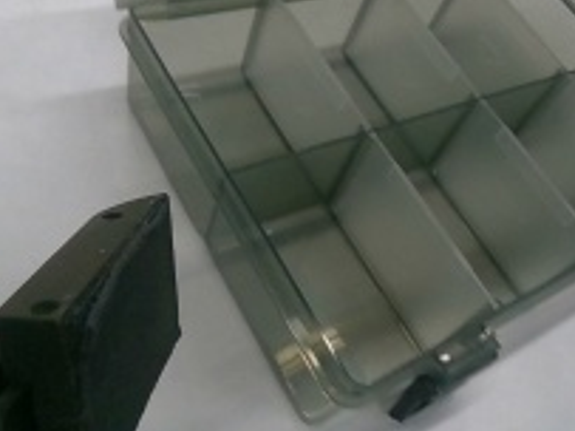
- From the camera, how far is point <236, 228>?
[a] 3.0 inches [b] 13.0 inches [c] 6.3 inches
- c
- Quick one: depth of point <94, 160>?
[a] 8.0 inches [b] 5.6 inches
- a
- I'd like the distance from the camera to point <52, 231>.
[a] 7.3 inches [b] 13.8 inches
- a
